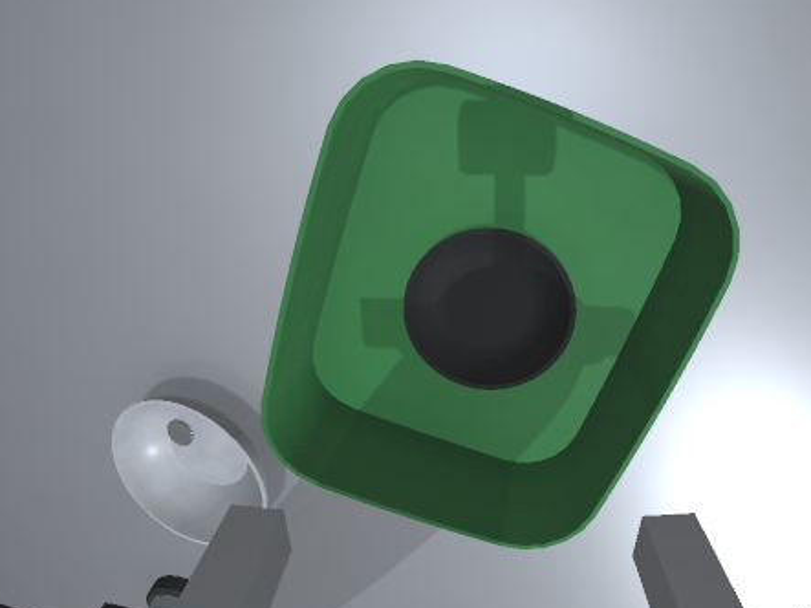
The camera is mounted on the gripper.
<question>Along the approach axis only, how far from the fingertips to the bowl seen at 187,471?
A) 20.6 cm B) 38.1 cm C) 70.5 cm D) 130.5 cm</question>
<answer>A</answer>
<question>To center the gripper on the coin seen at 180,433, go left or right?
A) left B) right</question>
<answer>A</answer>
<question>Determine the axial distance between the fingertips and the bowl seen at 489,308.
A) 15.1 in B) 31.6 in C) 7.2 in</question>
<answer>C</answer>
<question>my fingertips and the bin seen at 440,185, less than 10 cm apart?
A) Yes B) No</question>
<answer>B</answer>
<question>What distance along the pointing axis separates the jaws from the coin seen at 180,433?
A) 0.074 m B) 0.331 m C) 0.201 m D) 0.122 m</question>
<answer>C</answer>
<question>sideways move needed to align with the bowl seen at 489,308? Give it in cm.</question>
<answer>Right: 1.2 cm</answer>
